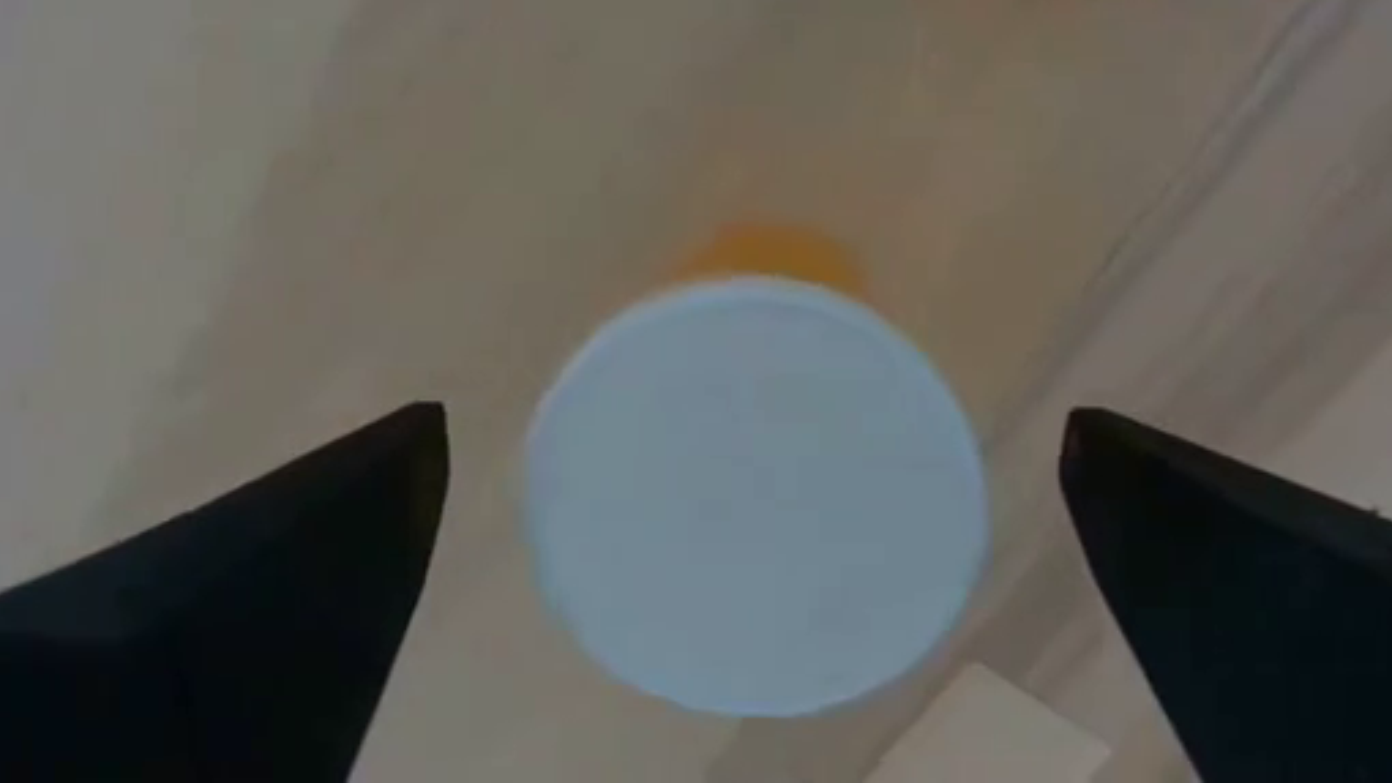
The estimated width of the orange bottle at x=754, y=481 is 1.6 inches.
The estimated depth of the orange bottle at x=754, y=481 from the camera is 3.1 inches.
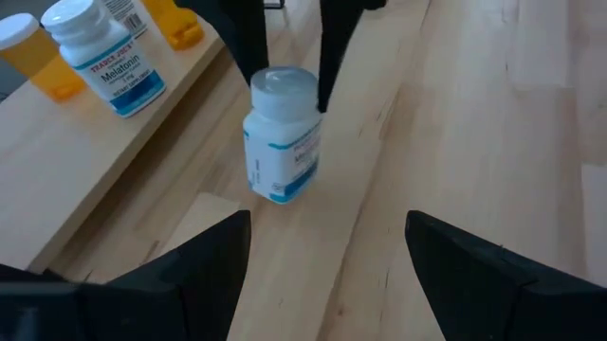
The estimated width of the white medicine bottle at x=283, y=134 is 1.9 inches.
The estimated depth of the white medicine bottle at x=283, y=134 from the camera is 7.1 inches.
